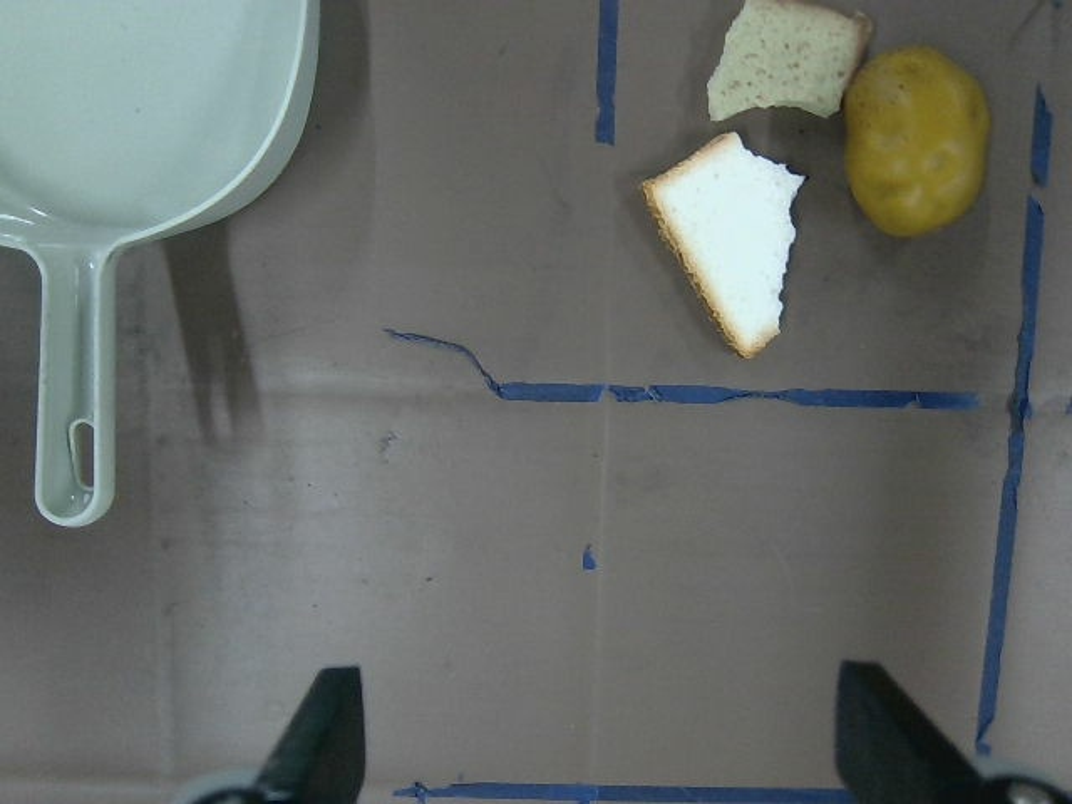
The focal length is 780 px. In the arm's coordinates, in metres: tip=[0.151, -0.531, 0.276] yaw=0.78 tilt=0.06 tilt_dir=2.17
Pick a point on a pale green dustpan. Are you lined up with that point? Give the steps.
Pale green dustpan: pixel (133, 99)
Where the gripper would land: (557, 476)
Gap right in the image ≈ -0.221 m
Gap up in the image ≈ 0.209 m
Image right, in the arm's axes = (cos(yaw), sin(yaw)) = (cos(0.78), sin(0.78)) = (0.711, 0.703)
Image up, in the arm's axes = (-sin(yaw), cos(yaw)) = (-0.703, 0.711)
Move = gap right * image right + gap up * image up = -0.221 * (0.711, 0.703) + 0.209 * (-0.703, 0.711) = (-0.304, -0.007) m
Goal = tip + move = (0.151, -0.531) + (-0.304, -0.007) = (-0.153, -0.538) m
Distance to move = sqrt((-0.304)^2 + (-0.007)^2) = 0.304 m
Lined up (within 0.02 m)? 0.304 >= 0.02, so no
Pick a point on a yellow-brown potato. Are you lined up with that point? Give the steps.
Yellow-brown potato: pixel (917, 141)
Where the gripper would land: (557, 476)
Gap right in the image ≈ 0.177 m
Gap up in the image ≈ 0.167 m
Image right, in the arm's axes = (cos(yaw), sin(yaw)) = (cos(0.78), sin(0.78)) = (0.711, 0.703)
Image up, in the arm's axes = (-sin(yaw), cos(yaw)) = (-0.703, 0.711)
Move = gap right * image right + gap up * image up = 0.177 * (0.711, 0.703) + 0.167 * (-0.703, 0.711) = (0.008, 0.243) m
Goal = tip + move = (0.151, -0.531) + (0.008, 0.243) = (0.159, -0.288) m
Distance to move = sqrt(0.008^2 + 0.243^2) = 0.243 m
Lined up (within 0.02 m)? 0.243 >= 0.02, so no
